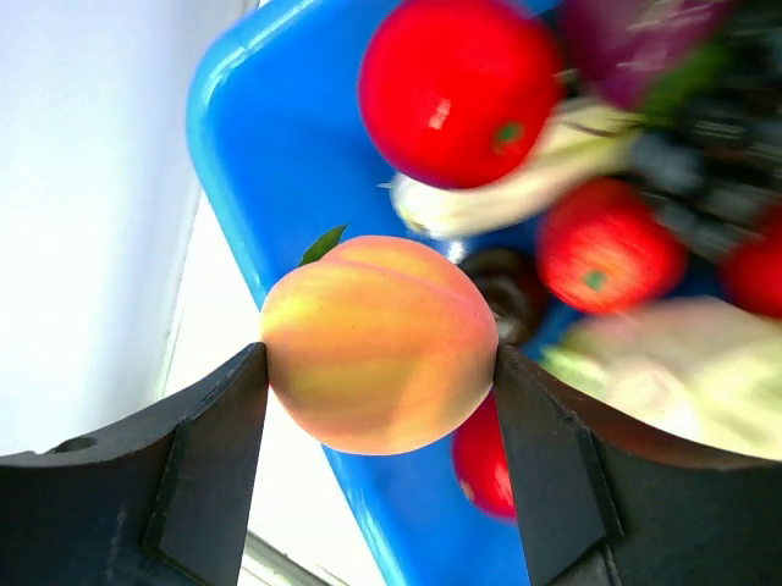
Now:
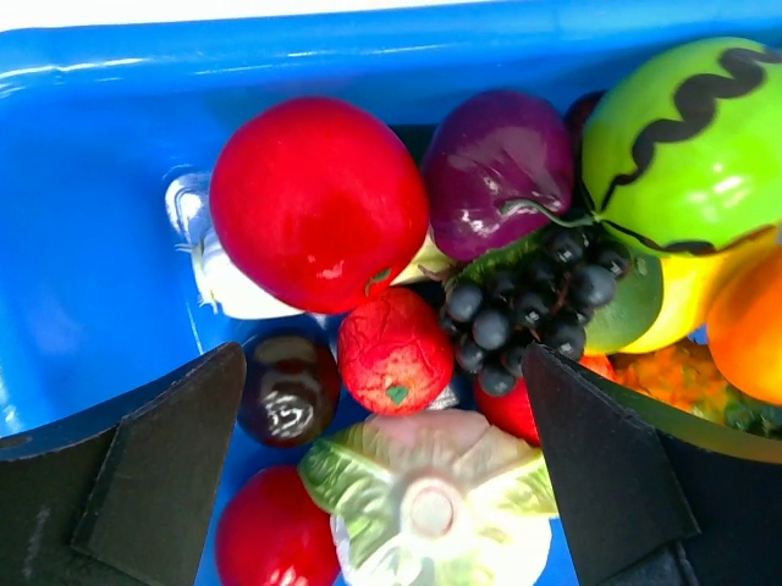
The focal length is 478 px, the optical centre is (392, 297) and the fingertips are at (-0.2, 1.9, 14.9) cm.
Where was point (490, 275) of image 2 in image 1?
[680, 110]
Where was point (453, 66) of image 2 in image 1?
out of view
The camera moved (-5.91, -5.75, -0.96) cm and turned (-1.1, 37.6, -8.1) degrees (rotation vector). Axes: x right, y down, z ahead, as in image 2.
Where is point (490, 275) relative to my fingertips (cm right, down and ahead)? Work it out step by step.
In image 1: (680, 110)
Lens distortion: small
With the camera's turn undone = (680, 110) rotated by (1.1, -37.6, 8.1) degrees = (359, 144)
Shift in x = 359 - 490 = -131 px
Pixels from centre = 359 - 392 = -33 px
Depth = (focal length * move right - pixels from centre * move ahead) / shift = (478 * (-5.91) - (-33) * (-0.96)) / (-131) = (-2824.98 - 31.68) / (-131) = -2856.66 / (-131) = 21.8 cm
Right of the camera = (x - centre x) * depth / focal length = (490 - 392) * 21.8 / 478 = 4.5 cm
Down from the camera = (y - centre y) * depth / focal length = (275 - 297) * 21.8 / 478 = -1.0 cm
From the fingertips = (right, down, depth) - fingertips = (4.5, -1.0, 21.8) - (-0.2, 1.9, 14.9) = (4.7, -2.9, 6.9) cm
Between the fingers? no
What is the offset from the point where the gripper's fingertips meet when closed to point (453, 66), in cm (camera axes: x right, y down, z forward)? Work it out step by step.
In image 1: out of view, so can't triangulate
Depth by eye ~ 15.9 cm
Right of the camera = (x - centre x) * depth / focal length = (453 - 392) * 15.9 / 478 = 2.0 cm
Down from the camera = (y - centre y) * depth / focal length = (66 - 297) * 15.9 / 478 = -7.7 cm
From the fingertips = (right, down, depth) - fingertips = (2.0, -7.7, 15.9) - (-0.2, 1.9, 14.9) = (2.2, -9.6, 1.0) cm
Between the fingers? no
